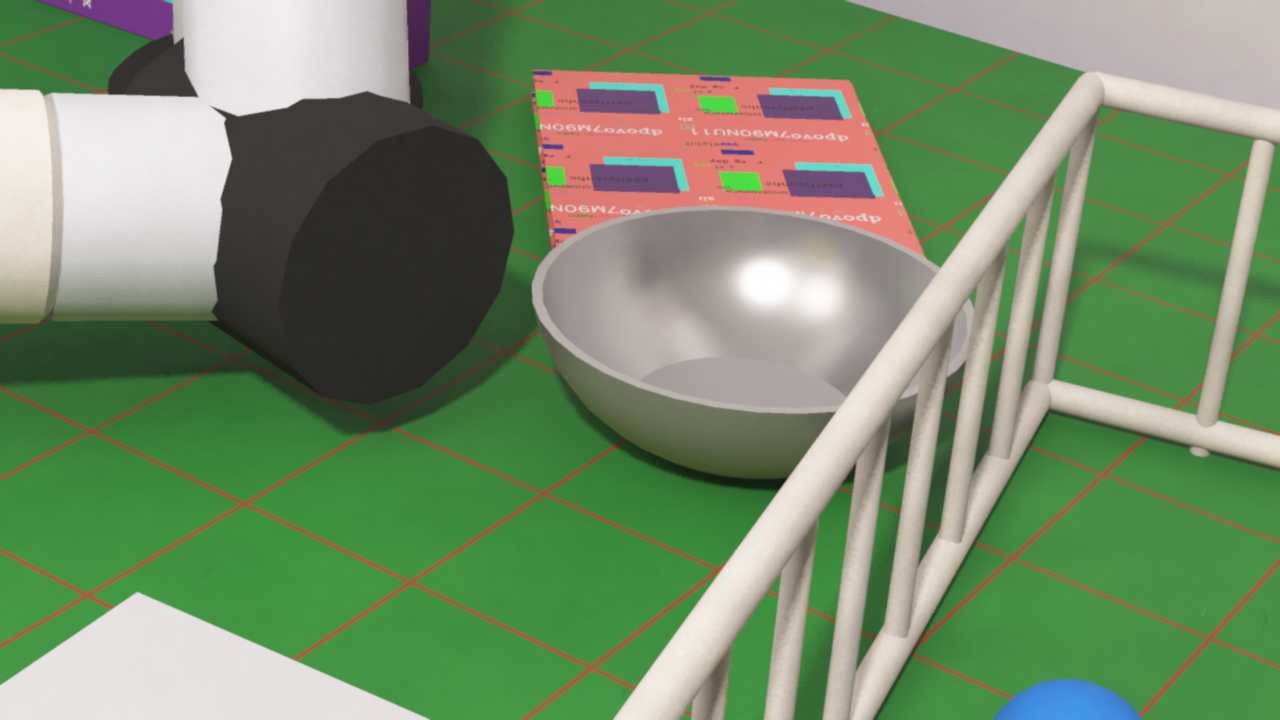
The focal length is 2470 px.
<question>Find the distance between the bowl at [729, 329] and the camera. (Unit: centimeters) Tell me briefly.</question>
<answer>It's roughly 75.7 centimetres from the lens.</answer>
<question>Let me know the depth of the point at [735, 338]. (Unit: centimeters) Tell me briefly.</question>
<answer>The camera is 75.6 centimetres from the point at [735, 338].</answer>
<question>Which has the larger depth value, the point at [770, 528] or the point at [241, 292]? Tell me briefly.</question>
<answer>The point at [241, 292], by depth.</answer>
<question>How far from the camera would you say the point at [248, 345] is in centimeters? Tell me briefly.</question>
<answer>Maybe 68.2 centimetres.</answer>
